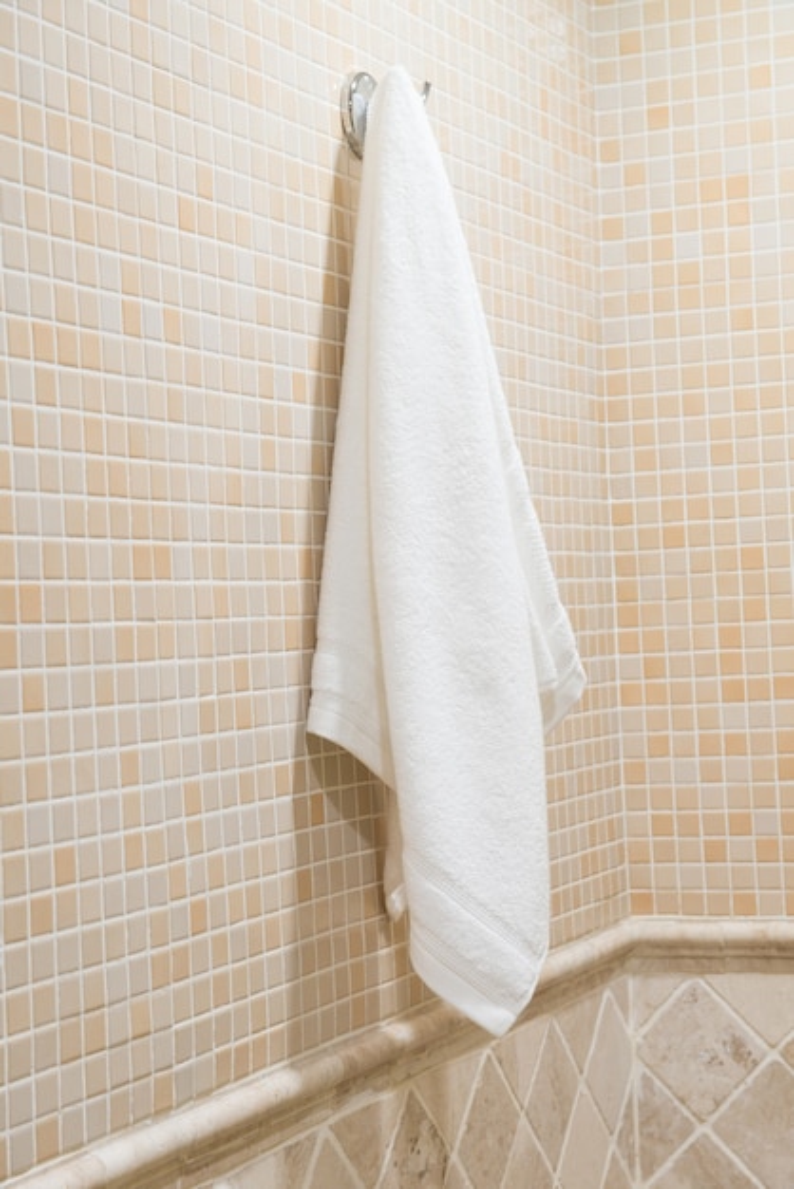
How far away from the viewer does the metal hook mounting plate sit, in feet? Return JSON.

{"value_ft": 5.2}

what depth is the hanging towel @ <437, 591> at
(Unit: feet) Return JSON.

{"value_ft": 4.9}

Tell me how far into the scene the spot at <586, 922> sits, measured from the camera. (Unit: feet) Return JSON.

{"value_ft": 6.1}

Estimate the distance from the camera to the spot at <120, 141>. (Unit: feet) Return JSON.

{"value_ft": 4.6}

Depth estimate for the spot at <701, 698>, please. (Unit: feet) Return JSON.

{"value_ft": 6.2}

